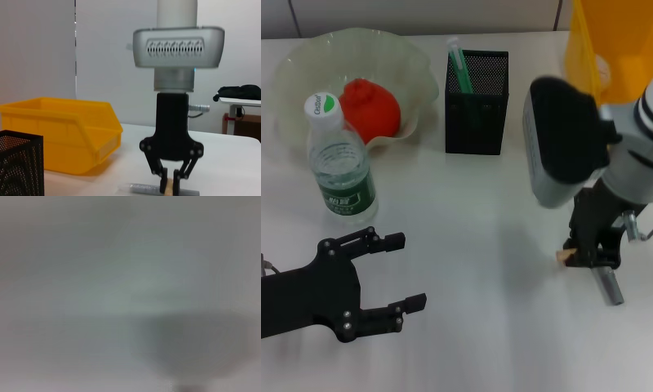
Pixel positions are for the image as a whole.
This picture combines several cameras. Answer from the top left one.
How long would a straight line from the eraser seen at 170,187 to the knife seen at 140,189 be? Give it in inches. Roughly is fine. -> 2 inches
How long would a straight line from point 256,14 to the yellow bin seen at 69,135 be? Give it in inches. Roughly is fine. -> 87 inches
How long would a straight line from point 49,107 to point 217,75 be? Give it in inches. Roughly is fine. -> 79 inches
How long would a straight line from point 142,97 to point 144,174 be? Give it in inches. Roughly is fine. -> 15 inches
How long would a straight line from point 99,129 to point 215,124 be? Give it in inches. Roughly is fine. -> 80 inches
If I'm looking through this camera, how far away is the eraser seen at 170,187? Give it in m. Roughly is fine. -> 0.36 metres
